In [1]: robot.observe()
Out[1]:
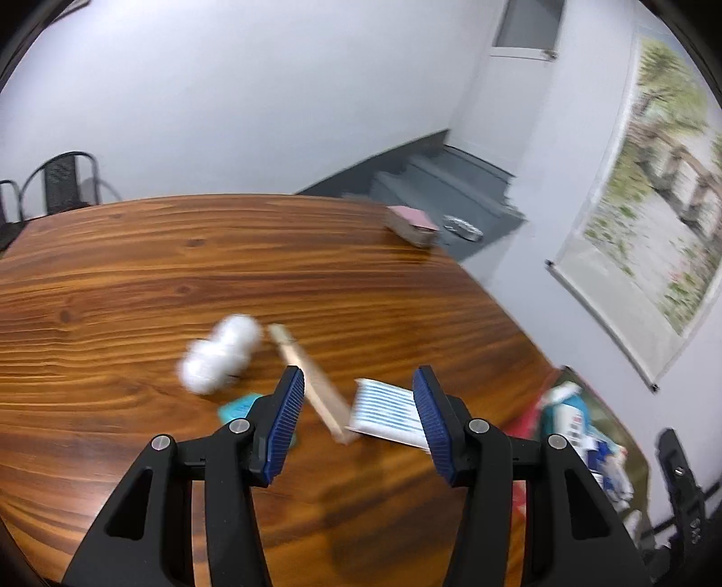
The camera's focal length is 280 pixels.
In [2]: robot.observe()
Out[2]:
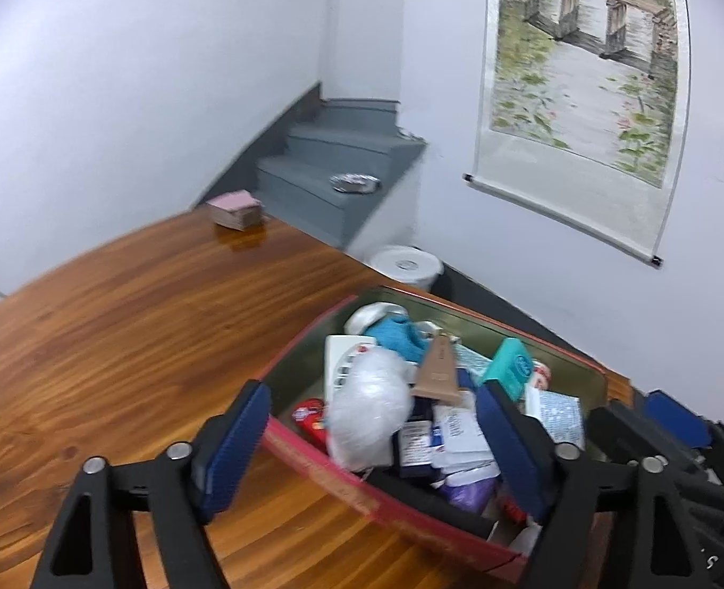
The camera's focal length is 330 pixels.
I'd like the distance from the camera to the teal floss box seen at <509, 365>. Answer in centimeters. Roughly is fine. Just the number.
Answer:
22
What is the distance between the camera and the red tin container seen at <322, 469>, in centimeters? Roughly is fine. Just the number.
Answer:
17
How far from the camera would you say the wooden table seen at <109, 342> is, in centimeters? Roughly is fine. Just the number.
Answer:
32
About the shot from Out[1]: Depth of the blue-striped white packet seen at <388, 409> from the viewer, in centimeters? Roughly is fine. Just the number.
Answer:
22
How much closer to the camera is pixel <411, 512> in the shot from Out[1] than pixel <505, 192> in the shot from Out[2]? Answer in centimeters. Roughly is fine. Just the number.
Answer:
90
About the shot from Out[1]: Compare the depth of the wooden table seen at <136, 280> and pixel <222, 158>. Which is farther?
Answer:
pixel <222, 158>
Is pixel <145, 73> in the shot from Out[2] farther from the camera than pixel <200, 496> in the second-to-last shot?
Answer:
Yes.
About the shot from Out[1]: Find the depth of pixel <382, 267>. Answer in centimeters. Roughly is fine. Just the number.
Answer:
44
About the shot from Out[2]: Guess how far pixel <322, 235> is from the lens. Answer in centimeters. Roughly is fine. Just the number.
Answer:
140
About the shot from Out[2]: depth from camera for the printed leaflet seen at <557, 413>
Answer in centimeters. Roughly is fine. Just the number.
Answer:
20
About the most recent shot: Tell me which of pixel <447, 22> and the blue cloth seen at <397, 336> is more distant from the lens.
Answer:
pixel <447, 22>
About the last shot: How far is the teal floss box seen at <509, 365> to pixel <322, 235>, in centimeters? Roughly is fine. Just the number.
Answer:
125
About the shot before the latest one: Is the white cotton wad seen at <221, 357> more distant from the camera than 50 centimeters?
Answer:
No.
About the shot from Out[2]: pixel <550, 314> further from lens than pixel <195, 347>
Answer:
Yes.
